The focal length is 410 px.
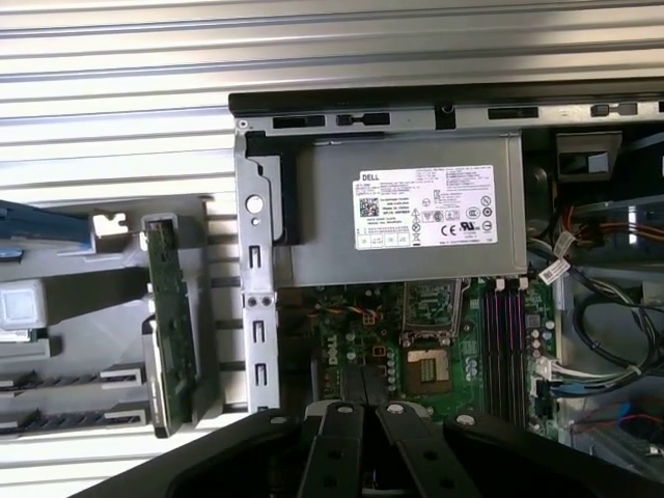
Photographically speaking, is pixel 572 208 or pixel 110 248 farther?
pixel 110 248

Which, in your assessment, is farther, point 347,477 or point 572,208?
point 572,208

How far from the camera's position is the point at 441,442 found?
9.5 cm

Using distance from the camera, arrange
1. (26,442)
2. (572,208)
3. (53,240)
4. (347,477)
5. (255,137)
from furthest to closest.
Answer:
(26,442), (572,208), (53,240), (255,137), (347,477)

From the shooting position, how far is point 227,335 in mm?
380

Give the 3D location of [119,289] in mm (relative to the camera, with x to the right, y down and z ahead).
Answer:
(-176, 30, 338)

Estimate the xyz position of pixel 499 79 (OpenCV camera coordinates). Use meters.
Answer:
(0.154, -0.160, 0.374)

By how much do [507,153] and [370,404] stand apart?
6.46 inches

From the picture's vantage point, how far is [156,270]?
0.992 feet

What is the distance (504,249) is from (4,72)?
1.492ft

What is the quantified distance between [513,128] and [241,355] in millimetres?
292

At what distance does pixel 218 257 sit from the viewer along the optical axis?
0.379 metres

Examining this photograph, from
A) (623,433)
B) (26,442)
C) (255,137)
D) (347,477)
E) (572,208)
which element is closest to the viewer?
(347,477)

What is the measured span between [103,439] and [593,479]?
42.3cm

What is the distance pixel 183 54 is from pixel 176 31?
22 mm

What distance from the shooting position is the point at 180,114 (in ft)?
1.231

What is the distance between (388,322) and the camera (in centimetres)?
36.6

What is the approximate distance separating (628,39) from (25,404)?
647mm

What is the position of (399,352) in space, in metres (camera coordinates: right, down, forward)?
(0.060, 0.088, 0.367)

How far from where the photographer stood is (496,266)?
22.4 centimetres

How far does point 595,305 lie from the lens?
1.232ft

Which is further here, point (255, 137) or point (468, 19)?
point (468, 19)

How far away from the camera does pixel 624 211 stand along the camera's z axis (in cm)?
35.7
